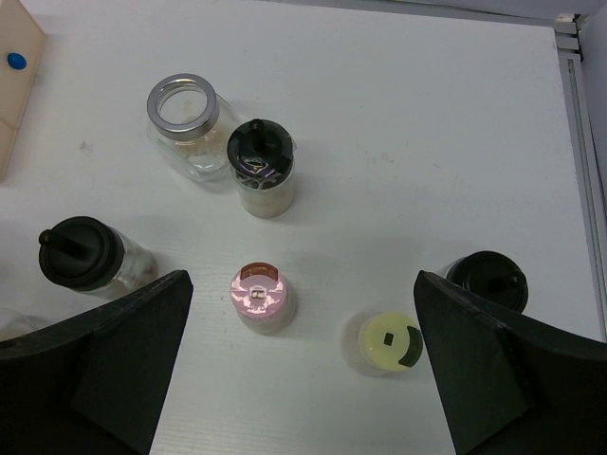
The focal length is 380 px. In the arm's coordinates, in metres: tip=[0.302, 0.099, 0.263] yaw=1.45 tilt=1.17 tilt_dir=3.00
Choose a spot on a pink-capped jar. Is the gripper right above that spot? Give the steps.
Pink-capped jar: at (264, 307)
Spot straight below the gripper: (297, 322)
Gap right in the image ≈ -0.028 m
Gap up in the image ≈ 0.005 m
Image right, in the arm's axes = (cos(yaw), sin(yaw)) = (cos(1.45), sin(1.45)) = (0.121, 0.993)
Image up, in the arm's axes = (-sin(yaw), cos(yaw)) = (-0.993, 0.121)
Move = gap right × image right + gap up × image up = -0.028 × (0.121, 0.993) + 0.005 × (-0.993, 0.121) = (-0.008, -0.027) m
Target = tip + move = (0.302, 0.099) + (-0.008, -0.027) = (0.294, 0.072) m
Distance to move = √((-0.008)² + (-0.027)²) = 0.028 m
Lined up (within 0.02 m)? 0.028 ≥ 0.02, so no
